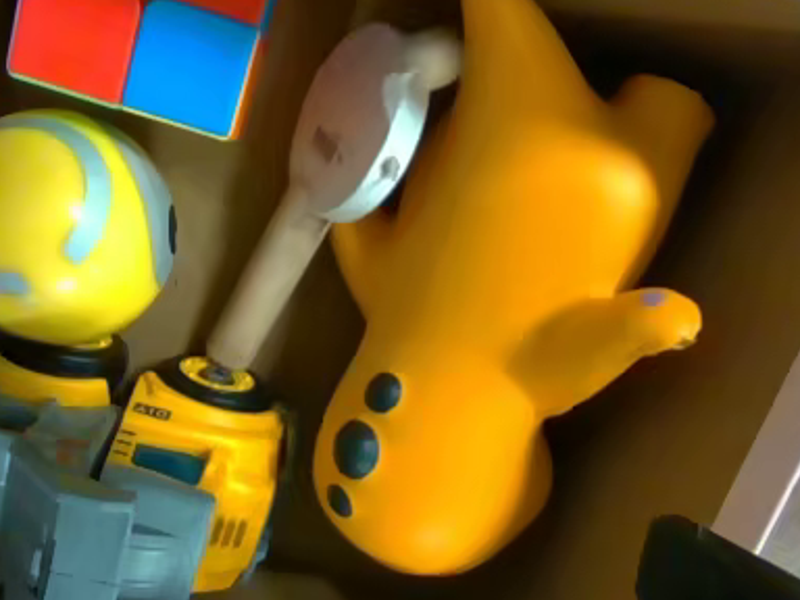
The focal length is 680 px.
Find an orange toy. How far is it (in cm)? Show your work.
Location: (486, 273)
Opposite edges: (377, 557), (606, 103)
Span in pixels = sqrt((606 - 377)^2 + (557 - 103)^2) = 508 px
True span ≈ 11.9 cm
Depth = focal length * true span / span in pixels = 680 * 11.9 / 508 = 15.9 cm
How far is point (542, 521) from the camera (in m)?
0.186
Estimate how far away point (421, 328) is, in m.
0.159
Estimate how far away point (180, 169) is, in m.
0.199
